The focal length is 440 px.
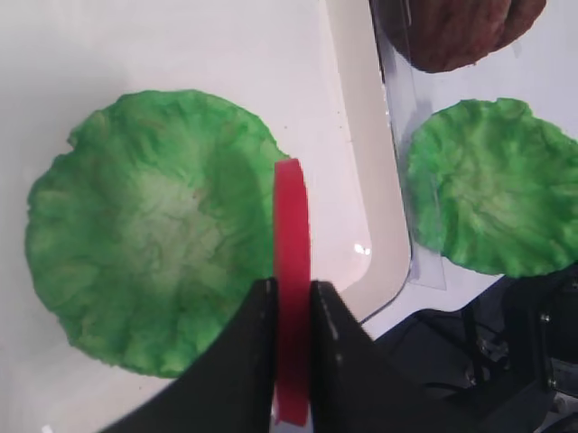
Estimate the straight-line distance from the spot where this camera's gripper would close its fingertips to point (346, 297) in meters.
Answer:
0.173

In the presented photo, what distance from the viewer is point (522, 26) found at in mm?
243

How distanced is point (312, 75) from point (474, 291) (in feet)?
0.796

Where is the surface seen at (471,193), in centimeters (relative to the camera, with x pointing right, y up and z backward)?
(12.5, 0.2, -30.5)

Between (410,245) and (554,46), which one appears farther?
(554,46)

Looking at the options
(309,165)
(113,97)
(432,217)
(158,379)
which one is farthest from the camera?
(432,217)

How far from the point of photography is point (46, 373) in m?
0.180

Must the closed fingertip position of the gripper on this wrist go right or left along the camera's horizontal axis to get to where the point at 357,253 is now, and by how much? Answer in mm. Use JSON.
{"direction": "right", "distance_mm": 45}

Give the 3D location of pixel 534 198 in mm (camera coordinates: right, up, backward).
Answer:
(151, -1, -276)

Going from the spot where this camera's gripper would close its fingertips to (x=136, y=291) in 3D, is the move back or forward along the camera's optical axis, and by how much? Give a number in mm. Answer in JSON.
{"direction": "forward", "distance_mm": 57}

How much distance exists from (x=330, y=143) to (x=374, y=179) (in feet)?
0.139

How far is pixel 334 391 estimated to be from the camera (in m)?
0.070

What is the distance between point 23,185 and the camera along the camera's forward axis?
0.560ft

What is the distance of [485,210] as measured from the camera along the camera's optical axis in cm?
30.1

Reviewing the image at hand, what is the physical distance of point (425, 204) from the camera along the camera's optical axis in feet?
1.022

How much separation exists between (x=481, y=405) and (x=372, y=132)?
0.317 m

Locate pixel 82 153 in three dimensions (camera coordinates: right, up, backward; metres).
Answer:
(-0.075, 0.016, -0.162)

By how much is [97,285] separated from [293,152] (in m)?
0.130

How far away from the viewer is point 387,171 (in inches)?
11.41

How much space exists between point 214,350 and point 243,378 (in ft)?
0.038

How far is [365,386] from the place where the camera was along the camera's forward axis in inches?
2.75

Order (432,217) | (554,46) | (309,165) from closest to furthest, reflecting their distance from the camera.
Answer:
(309,165), (432,217), (554,46)

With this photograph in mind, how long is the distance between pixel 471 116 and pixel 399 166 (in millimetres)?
56

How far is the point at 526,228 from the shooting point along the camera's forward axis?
0.286m

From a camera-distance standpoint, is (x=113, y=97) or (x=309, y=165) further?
(x=309, y=165)

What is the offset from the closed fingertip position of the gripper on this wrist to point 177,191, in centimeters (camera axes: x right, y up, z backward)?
(-4.8, 3.0, -6.4)

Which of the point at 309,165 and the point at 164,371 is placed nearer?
the point at 164,371
